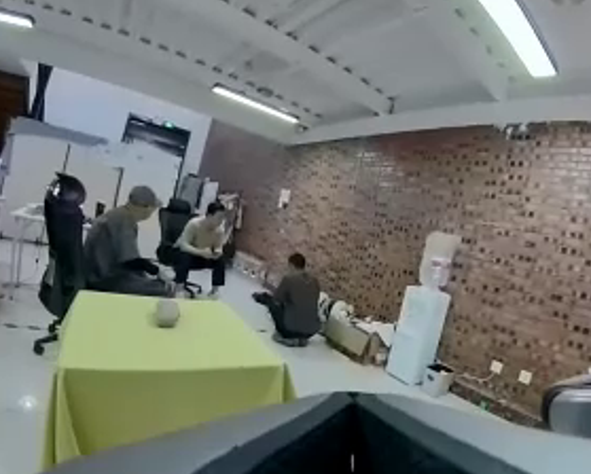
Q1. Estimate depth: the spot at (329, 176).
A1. 4.4 metres

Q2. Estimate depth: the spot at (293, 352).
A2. 2.9 metres

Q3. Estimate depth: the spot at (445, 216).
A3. 2.8 metres

